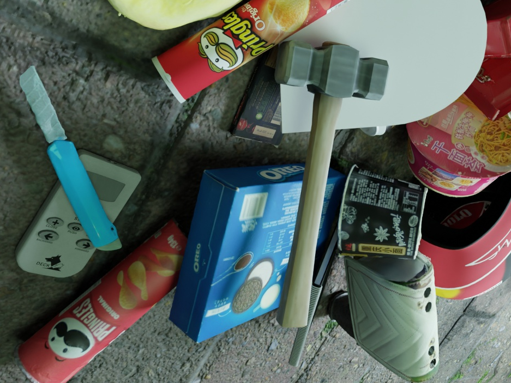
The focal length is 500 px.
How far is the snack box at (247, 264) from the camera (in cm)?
64.7
